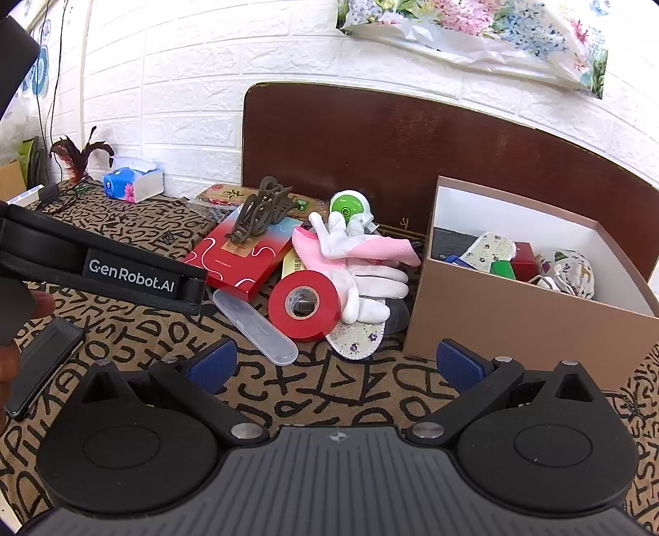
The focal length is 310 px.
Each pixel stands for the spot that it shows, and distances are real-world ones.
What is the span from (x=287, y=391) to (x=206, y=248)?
0.209 meters

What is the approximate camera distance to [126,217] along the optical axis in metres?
0.515

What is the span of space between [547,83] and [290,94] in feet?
1.469

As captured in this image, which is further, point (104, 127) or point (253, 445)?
point (104, 127)

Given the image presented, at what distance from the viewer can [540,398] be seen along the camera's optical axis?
62 mm

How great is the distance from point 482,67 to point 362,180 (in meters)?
0.286

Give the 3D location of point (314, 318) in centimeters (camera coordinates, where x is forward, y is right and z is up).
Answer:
(30.2, -2.3, -4.8)

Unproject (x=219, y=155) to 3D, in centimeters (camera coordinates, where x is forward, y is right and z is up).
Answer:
(58.1, -25.0, 23.9)

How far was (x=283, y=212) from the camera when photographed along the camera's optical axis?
1.328ft

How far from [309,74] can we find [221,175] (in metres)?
0.281

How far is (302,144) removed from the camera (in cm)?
51.0

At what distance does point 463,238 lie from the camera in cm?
44.6

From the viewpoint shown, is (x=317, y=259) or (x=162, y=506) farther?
(x=317, y=259)

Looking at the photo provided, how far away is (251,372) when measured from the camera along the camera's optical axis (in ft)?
0.880

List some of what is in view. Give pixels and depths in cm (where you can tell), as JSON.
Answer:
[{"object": "black phone", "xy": [41, 367]}, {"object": "tissue pack", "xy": [132, 183], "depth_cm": 55.6}, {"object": "green-and-white gadget", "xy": [350, 210], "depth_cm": 45.3}, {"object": "feather toy", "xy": [80, 156]}, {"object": "floral insole", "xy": [356, 340], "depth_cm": 29.7}, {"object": "red flat box", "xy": [243, 257], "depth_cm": 35.5}]

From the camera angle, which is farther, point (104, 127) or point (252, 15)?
point (104, 127)

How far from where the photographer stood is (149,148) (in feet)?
2.016

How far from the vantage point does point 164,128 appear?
0.578 meters
